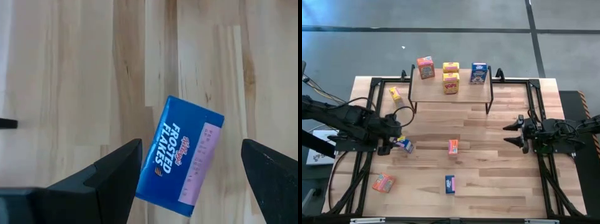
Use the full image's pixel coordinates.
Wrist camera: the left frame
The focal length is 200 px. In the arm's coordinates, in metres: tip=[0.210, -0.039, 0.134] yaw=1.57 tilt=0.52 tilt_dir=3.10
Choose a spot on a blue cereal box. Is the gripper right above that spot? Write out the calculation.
Blue cereal box: at (180, 164)
Spot straight below the gripper: (190, 148)
Gap right in the picture ≈ -0.007 m
Gap up in the picture ≈ -0.010 m
Picture right, in the arm's axes = (cos(yaw), sin(yaw)) = (cos(1.57), sin(1.57)) = (0.001, 1.000)
Picture up, in the arm's axes = (-sin(yaw), cos(yaw)) = (-1.000, 0.001)
Move = gap right × picture right + gap up × picture up = -0.007 × (0.001, 1.000) + (-0.010) × (-1.000, 0.001) = (0.010, -0.007) m
Goal = tip + move = (0.210, -0.039) + (0.010, -0.007) = (0.220, -0.046) m
Length of the move = √(0.010² + (-0.007)²) = 0.012 m
Lined up (within 0.02 m)? 0.012 < 0.02, so yes
